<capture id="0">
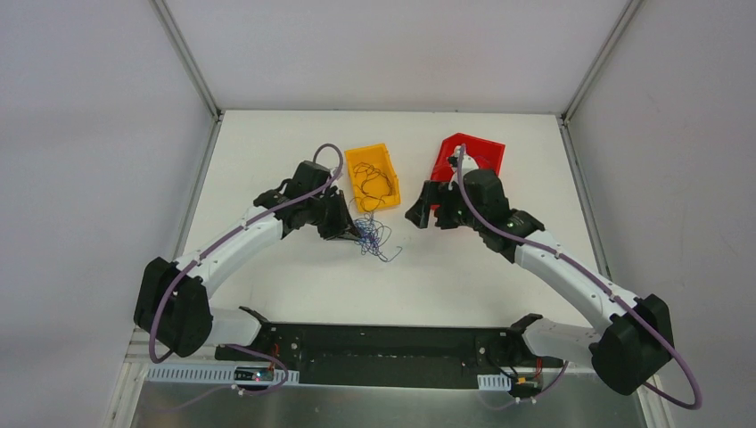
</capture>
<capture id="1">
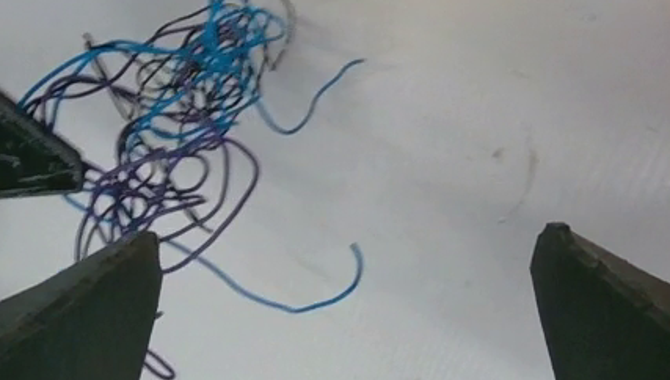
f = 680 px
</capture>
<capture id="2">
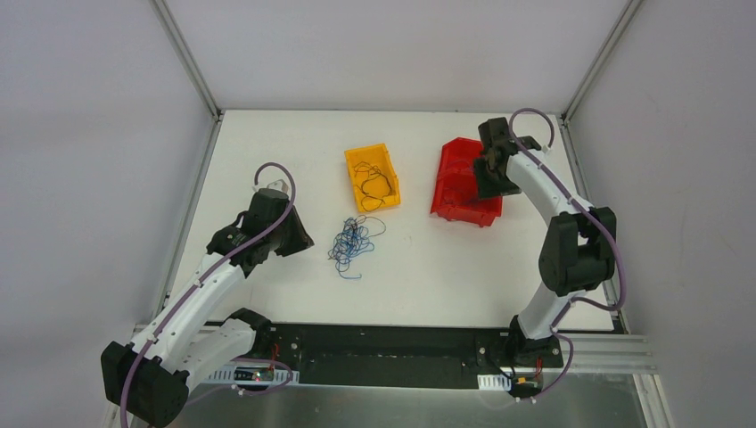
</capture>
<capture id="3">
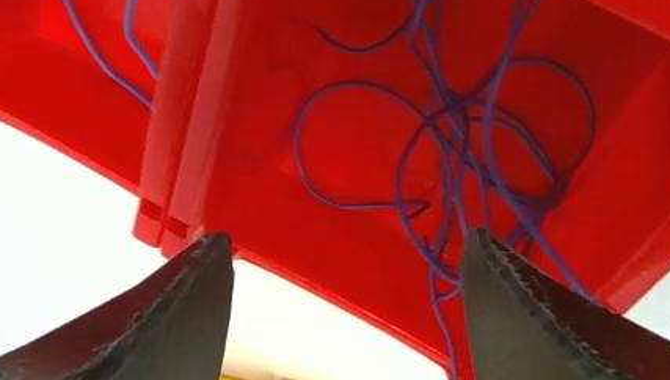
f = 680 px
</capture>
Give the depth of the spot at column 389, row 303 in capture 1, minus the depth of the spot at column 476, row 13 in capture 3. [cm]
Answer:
11.7 centimetres.
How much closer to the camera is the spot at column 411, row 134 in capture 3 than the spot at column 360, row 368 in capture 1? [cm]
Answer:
9.0 centimetres.
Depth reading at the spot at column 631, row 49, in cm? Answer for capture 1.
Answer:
27.4 centimetres.
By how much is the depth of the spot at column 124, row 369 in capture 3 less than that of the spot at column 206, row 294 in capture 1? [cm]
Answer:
31.0 centimetres.
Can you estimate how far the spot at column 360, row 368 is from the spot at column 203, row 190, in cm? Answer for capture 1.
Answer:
13.5 centimetres.
